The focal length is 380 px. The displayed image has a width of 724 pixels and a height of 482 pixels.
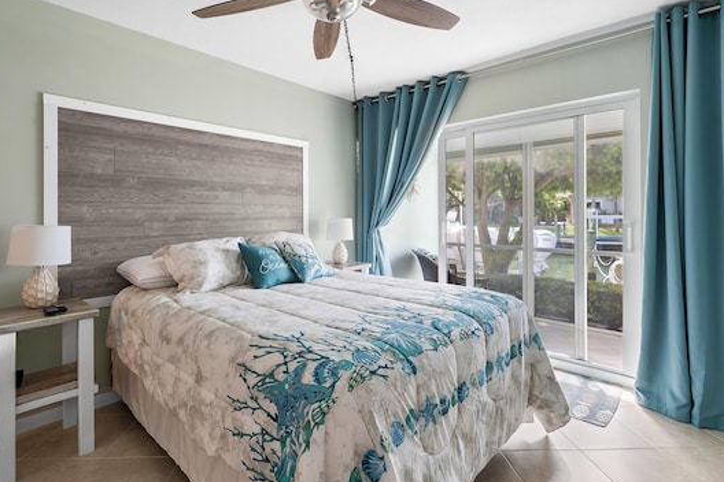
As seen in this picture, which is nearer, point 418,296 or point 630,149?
point 418,296

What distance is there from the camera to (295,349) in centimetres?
130

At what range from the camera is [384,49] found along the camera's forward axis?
295cm

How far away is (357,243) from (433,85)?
1.76 metres

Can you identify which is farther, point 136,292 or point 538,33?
point 538,33

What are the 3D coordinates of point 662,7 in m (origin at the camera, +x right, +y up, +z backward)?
(1.84, 1.44, -2.51)

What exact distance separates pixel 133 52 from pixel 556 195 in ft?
10.9

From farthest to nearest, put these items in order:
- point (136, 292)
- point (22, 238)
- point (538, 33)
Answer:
point (538, 33) → point (136, 292) → point (22, 238)

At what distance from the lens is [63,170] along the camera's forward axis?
2244 millimetres

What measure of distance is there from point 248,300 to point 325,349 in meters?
0.92

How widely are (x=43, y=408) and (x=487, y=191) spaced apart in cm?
366

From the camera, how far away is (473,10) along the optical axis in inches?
95.7

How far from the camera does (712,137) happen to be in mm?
2387

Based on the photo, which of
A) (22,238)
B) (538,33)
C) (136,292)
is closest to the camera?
(22,238)

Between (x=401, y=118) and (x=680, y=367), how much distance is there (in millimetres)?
2846

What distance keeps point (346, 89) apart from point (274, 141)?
0.98 m

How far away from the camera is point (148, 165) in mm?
2627

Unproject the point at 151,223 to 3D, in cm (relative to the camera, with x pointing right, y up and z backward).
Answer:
(-152, 12, -265)

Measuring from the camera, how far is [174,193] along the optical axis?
9.07ft

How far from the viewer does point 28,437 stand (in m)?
2.05

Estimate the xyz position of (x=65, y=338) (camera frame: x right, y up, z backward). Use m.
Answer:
(-1.82, -0.60, -2.22)

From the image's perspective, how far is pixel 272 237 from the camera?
2880 mm

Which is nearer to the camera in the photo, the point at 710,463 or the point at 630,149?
the point at 710,463
